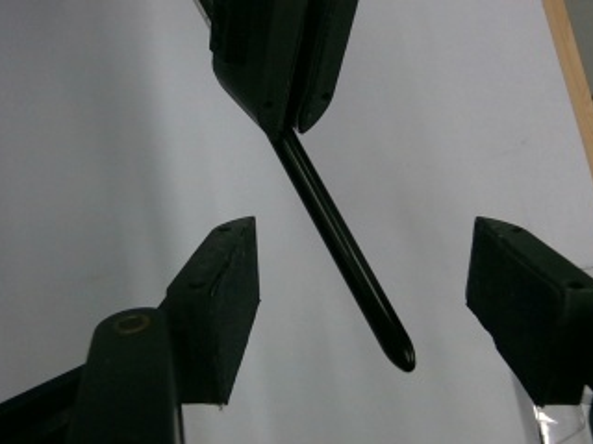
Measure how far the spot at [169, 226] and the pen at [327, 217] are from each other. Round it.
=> Approx. 11 cm.
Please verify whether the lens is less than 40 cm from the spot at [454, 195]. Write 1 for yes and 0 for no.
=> 1
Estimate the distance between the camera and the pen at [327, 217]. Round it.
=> Approx. 10 cm.
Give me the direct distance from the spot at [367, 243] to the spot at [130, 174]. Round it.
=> Approx. 13 cm.
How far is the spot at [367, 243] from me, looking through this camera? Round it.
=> Approx. 24 cm.
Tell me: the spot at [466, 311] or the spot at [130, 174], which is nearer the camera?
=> The spot at [130, 174].
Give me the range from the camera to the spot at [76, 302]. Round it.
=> Approx. 17 cm.
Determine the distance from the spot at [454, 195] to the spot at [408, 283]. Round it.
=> Approx. 8 cm.
